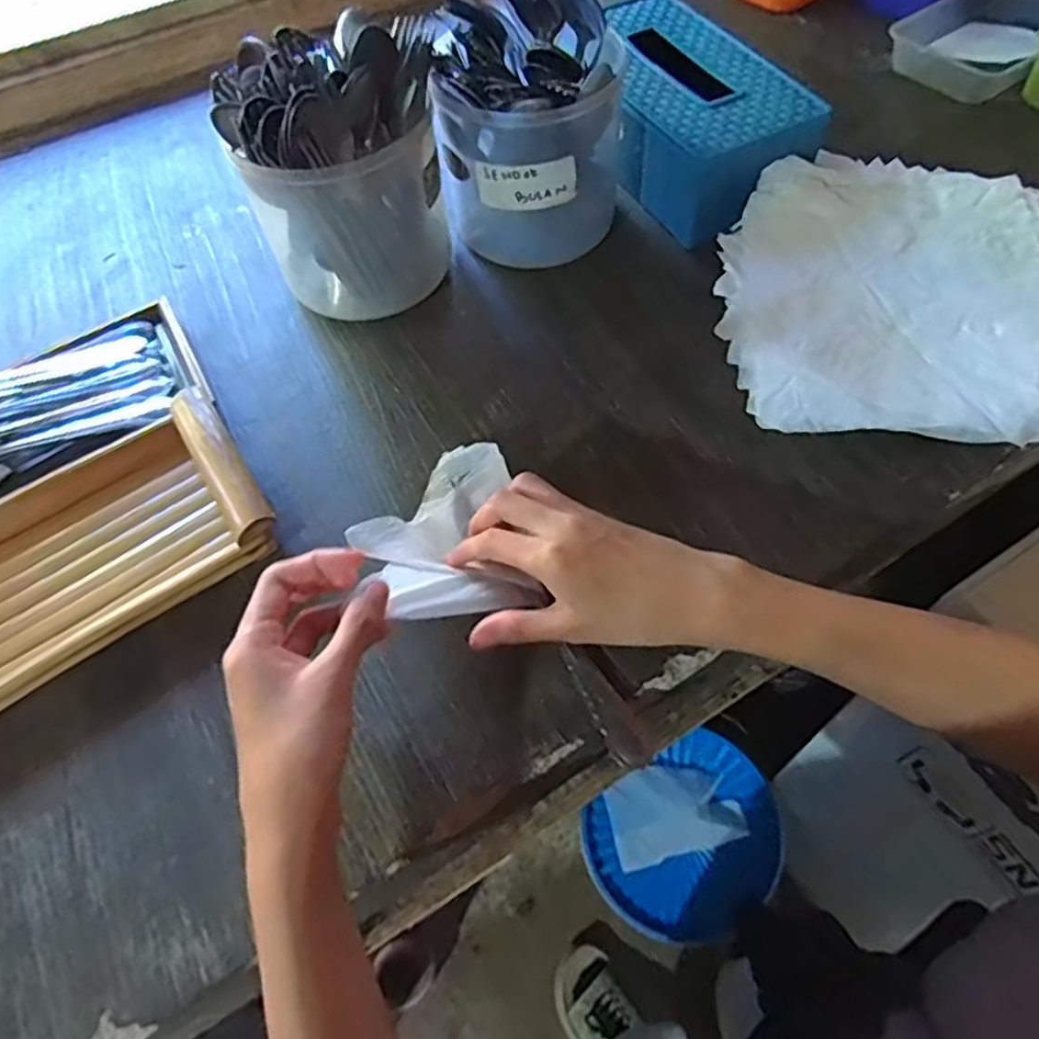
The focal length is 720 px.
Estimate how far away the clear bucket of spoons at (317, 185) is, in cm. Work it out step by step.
Endpoints: (346, 9), (346, 322)
Physical span ≈ 22.7 cm
Span in pixels = 322 - 9 = 313 px
Distance from the camera = focal length × physical span / span in pixels = 720 × 22.7 / 313 = 52.2 cm
